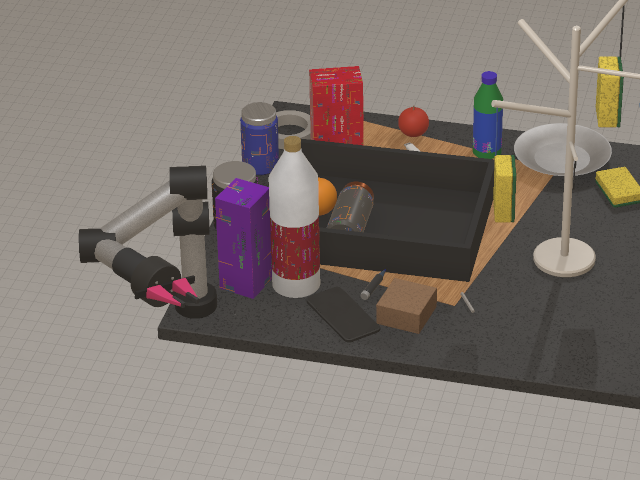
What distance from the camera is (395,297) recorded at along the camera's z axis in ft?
13.655

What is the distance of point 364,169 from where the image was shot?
4.529 m

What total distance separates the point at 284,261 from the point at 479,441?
1.068m

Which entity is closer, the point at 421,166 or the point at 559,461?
the point at 421,166

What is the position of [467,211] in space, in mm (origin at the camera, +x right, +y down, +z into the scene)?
(281, -54, 4449)

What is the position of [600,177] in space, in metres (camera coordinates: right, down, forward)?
(0.541, -0.120, 4.501)

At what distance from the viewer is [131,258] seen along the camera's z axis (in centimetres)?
394.0

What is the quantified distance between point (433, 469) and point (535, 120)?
1.436m

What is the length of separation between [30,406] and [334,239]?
3.990ft

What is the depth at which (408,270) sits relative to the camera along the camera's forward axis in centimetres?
428.3

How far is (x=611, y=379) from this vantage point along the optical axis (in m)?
4.030

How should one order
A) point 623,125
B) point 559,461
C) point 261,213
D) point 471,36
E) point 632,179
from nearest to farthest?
point 261,213
point 632,179
point 559,461
point 623,125
point 471,36

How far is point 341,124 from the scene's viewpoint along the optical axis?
4.545m

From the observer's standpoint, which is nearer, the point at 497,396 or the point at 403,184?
the point at 403,184

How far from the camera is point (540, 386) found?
403.2 cm

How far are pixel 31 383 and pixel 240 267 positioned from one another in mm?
1224

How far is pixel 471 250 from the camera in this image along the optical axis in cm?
424.5

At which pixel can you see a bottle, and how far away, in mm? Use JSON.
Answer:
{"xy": [294, 223], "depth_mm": 4145}
